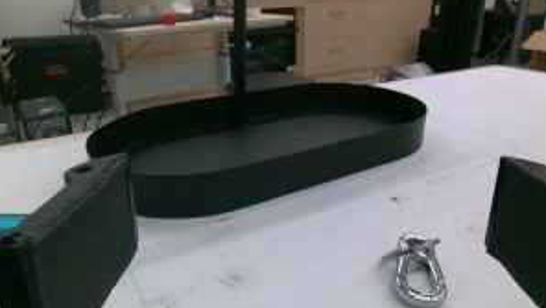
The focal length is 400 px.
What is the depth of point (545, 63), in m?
2.010
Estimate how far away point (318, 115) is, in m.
0.430
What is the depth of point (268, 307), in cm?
18.0
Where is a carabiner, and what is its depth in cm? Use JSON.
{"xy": [414, 251], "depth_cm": 20.4}
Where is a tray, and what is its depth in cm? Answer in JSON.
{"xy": [231, 150], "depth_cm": 34.7}
